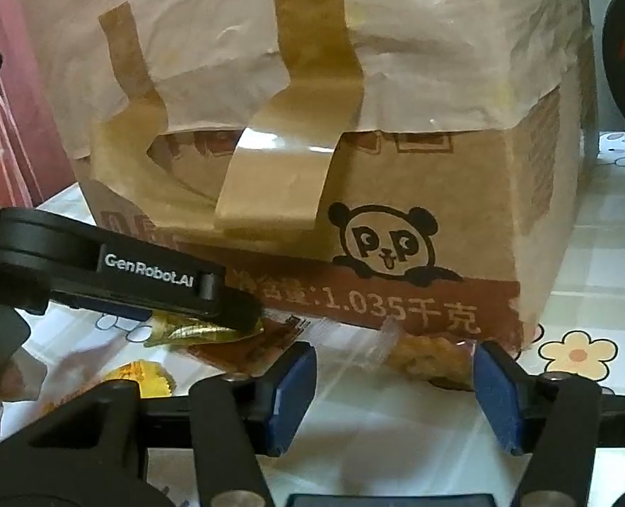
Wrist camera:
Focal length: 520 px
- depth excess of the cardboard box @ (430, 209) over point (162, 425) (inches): 3
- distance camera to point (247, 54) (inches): 7
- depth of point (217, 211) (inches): 6
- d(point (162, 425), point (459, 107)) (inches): 5
